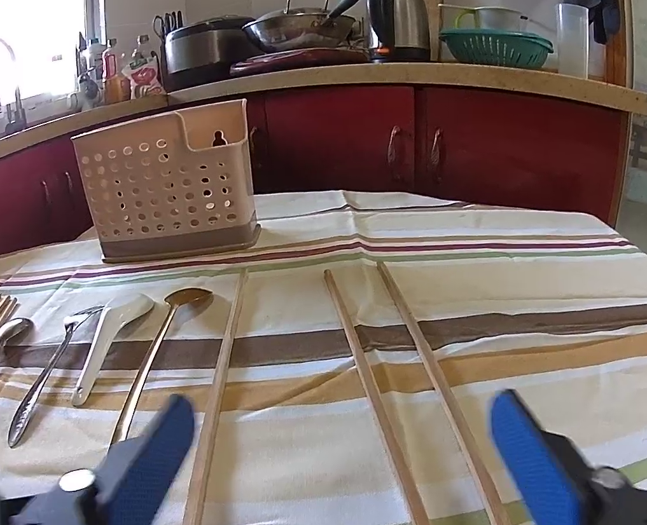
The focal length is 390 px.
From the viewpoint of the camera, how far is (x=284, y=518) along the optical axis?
0.135m

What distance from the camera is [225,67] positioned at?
1.057 meters

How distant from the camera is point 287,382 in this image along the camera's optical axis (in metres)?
0.211

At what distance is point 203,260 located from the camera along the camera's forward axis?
0.367m

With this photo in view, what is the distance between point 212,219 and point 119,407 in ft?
0.717

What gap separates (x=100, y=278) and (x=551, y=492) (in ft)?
1.326

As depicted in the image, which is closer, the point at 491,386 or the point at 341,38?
the point at 491,386

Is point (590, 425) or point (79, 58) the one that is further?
point (79, 58)

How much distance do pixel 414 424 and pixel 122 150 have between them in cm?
34.3

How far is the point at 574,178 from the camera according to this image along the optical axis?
557 mm

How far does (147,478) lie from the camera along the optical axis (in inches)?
2.79

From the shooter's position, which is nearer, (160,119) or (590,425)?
(590,425)

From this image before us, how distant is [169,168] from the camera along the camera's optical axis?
0.343m

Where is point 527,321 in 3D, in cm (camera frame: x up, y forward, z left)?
(-3.9, 24.1, -14.1)

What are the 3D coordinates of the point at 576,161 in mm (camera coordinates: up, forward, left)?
(180, 541, -422)

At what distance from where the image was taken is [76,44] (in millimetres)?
1088

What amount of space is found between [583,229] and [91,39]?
1.805 meters

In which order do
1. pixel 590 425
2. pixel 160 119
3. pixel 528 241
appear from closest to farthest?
pixel 590 425 → pixel 160 119 → pixel 528 241

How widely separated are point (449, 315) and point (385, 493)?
143mm

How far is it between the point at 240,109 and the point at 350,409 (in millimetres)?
310

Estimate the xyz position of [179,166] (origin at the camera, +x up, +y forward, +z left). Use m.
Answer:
(0.092, 0.343, 0.136)

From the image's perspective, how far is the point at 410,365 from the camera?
0.214 metres

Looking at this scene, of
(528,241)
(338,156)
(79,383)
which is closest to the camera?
(79,383)
